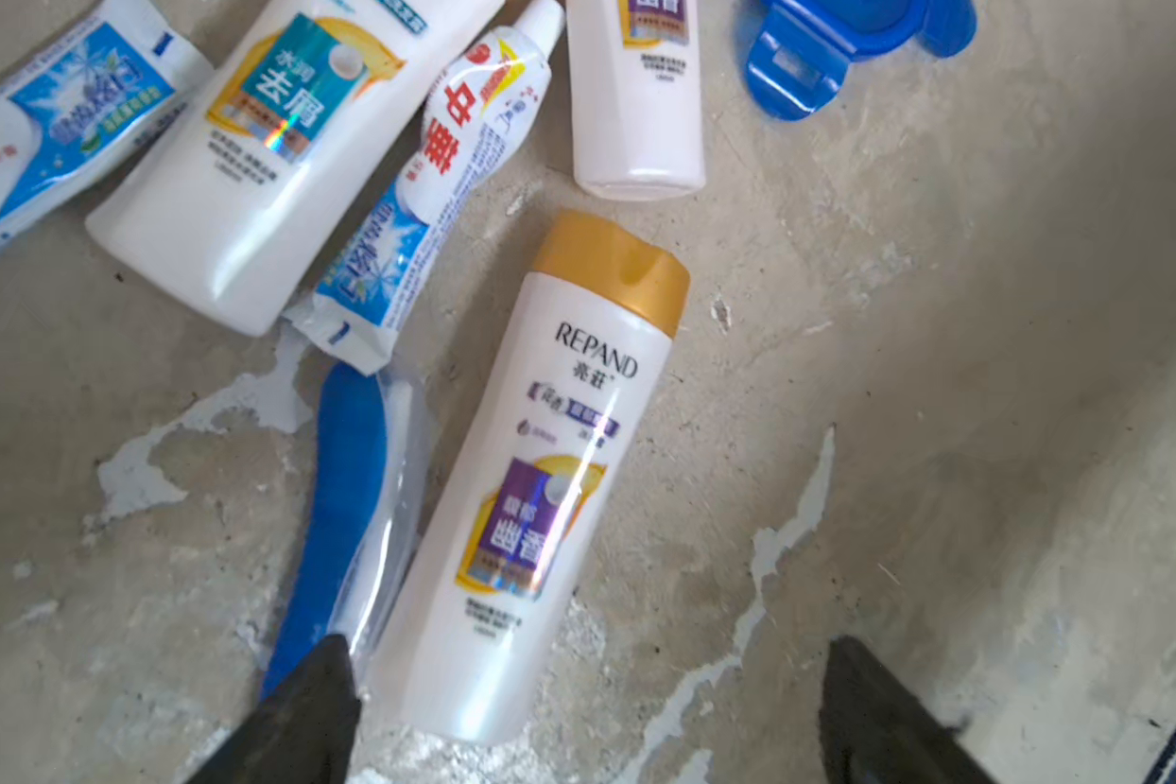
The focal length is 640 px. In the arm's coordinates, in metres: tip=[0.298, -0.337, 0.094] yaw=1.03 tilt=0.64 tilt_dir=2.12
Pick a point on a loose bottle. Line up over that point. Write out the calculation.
Loose bottle: at (531, 482)
Spot straight below the gripper: (513, 574)
Gap right in the picture ≈ 0.005 m
Gap up in the picture ≈ 0.019 m
Picture right, in the arm's axes = (cos(yaw), sin(yaw)) = (cos(1.03), sin(1.03)) = (0.515, 0.857)
Picture up, in the arm's axes = (-sin(yaw), cos(yaw)) = (-0.857, 0.515)
Move = gap right × picture right + gap up × picture up = 0.005 × (0.515, 0.857) + 0.019 × (-0.857, 0.515) = (-0.014, 0.014) m
Goal = tip + move = (0.298, -0.337) + (-0.014, 0.014) = (0.284, -0.323) m
Length of the move = √((-0.014)² + 0.014²) = 0.01980 m
Already lined up (within 0.02 m)? 0.01980 < 0.02, so yes
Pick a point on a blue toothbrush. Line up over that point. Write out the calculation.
Blue toothbrush: at (341, 512)
Spot straight below the gripper: (513, 574)
Gap right in the picture ≈ -0.037 m
Gap up in the picture ≈ 0.014 m
Picture right, in the arm's axes = (cos(yaw), sin(yaw)) = (cos(1.03), sin(1.03)) = (0.515, 0.857)
Picture up, in the arm's axes = (-sin(yaw), cos(yaw)) = (-0.857, 0.515)
Move = gap right × picture right + gap up × picture up = -0.037 × (0.515, 0.857) + 0.014 × (-0.857, 0.515) = (-0.031, -0.024) m
Goal = tip + move = (0.298, -0.337) + (-0.031, -0.024) = (0.267, -0.361) m
Length of the move = √((-0.031)² + (-0.024)²) = 0.039 m
Already lined up (within 0.02 m)? 0.039 ≥ 0.02, so no
